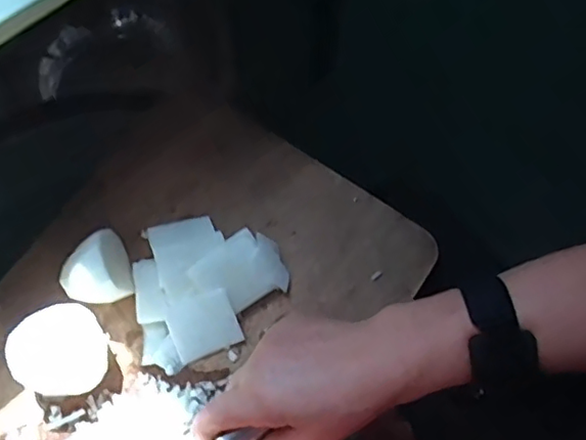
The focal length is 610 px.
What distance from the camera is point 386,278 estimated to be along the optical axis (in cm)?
52.6

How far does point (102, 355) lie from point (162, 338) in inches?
1.91

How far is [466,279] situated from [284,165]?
73.4 cm

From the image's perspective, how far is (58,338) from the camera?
1.522ft

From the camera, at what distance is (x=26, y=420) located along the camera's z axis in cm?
47.0

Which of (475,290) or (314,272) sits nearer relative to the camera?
(314,272)

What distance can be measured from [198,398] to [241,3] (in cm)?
99.1

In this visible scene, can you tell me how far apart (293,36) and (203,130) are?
807 mm

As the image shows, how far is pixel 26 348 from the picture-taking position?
0.453m

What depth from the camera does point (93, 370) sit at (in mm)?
480

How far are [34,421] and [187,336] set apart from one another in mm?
133

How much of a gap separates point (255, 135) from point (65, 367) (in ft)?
0.850

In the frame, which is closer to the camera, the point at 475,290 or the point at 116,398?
the point at 116,398

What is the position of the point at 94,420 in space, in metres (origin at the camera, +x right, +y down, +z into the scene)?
(-0.152, 0.154, 0.469)

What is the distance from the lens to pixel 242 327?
19.67 inches

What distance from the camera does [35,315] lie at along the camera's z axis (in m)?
0.456

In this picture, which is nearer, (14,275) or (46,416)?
(46,416)

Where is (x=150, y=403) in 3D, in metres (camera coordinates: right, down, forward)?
(-0.110, 0.142, 0.474)

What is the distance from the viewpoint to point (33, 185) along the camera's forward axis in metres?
0.600

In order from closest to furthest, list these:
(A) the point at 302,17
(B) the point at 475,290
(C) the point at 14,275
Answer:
(C) the point at 14,275
(B) the point at 475,290
(A) the point at 302,17

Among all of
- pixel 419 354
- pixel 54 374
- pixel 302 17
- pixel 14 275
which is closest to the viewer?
pixel 419 354

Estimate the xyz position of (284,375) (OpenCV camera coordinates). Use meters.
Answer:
(-0.005, 0.091, 0.362)

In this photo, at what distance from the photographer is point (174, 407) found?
47.2 centimetres
